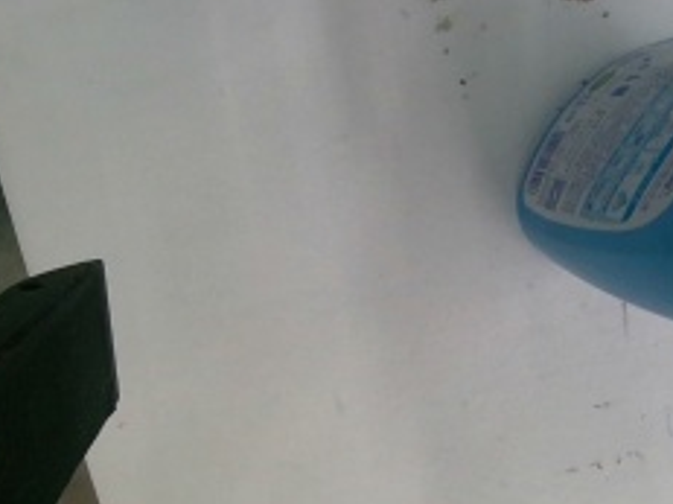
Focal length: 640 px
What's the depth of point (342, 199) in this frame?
0.257 m.
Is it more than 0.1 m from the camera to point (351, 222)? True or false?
True.
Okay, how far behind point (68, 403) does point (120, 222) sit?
0.176 m.
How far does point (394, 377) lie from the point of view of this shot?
0.271 m.
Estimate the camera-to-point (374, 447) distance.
0.277 m.
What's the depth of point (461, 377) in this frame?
0.270 m.
